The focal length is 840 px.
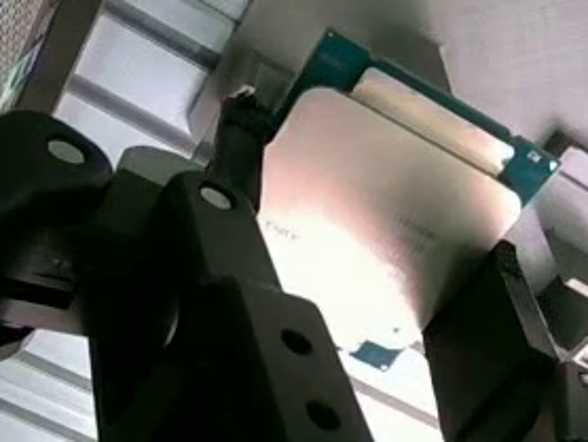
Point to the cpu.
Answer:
(402, 225)

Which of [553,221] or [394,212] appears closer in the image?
[394,212]

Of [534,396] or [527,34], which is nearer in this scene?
[534,396]

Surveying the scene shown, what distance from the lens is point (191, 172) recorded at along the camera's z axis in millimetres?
120

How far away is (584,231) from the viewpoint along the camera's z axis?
38.9 cm

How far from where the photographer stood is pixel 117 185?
12.0cm

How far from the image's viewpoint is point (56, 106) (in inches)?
14.19

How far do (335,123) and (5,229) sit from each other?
7.0cm

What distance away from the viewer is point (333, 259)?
15.3cm

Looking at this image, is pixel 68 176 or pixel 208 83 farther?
pixel 208 83

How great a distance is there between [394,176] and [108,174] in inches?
2.28

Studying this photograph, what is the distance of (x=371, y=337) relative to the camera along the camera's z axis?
0.155 meters

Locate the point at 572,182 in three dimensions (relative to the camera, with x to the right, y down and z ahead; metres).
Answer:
(0.122, -0.017, 0.372)

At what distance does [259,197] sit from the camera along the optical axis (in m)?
0.139

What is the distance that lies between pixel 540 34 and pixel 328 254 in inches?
9.06

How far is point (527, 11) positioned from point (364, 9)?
6.5 cm

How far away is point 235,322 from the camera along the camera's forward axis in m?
0.089

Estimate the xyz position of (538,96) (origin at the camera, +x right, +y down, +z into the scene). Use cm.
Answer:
(10.3, -5.2, 35.9)
